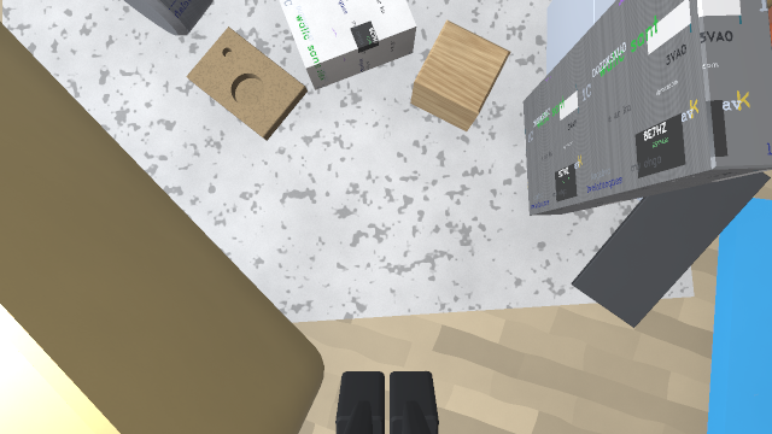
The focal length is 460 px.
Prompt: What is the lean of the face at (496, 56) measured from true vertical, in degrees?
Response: 90°.

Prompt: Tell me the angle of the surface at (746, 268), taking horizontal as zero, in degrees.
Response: 0°.

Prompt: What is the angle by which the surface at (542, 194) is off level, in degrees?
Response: 90°.

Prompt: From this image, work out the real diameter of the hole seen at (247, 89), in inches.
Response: 0.9 in.

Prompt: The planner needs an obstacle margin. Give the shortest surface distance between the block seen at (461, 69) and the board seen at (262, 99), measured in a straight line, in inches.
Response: 2.7 in.

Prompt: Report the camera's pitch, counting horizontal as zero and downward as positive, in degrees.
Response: 86°.

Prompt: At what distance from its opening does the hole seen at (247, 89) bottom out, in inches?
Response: 0.3 in.

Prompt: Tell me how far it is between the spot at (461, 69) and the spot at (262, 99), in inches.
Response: 5.1 in.

